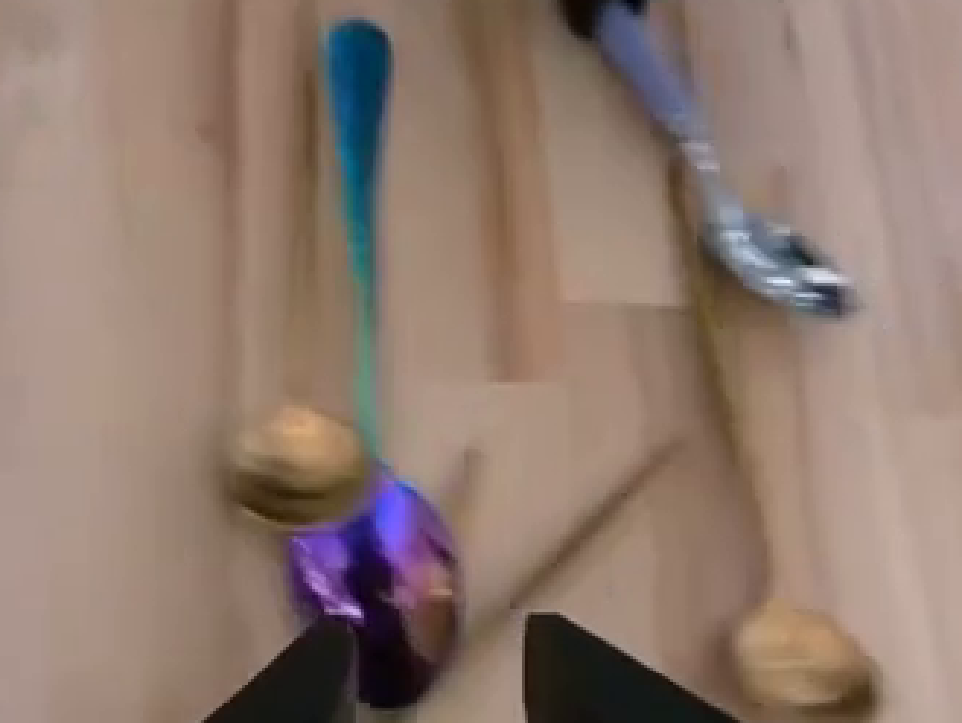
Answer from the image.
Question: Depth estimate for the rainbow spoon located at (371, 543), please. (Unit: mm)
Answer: Looks like 227 mm.

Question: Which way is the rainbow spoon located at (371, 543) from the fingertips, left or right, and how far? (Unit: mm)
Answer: Maybe 9 mm left.

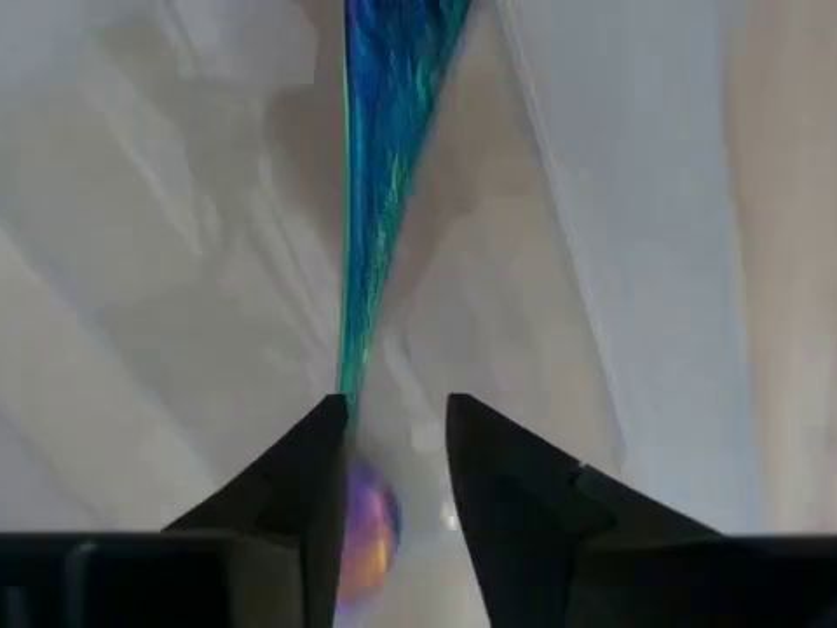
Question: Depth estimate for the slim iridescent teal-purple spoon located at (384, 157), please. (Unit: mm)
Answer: Looks like 109 mm.

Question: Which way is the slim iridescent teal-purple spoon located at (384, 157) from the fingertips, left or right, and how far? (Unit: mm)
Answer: Maybe 4 mm left.

